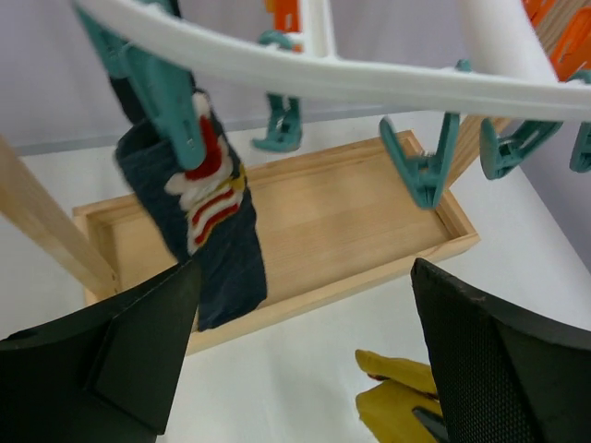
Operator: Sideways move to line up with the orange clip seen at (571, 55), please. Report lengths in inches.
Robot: 6.5 right
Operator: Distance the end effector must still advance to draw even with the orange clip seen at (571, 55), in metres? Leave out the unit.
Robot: 0.140
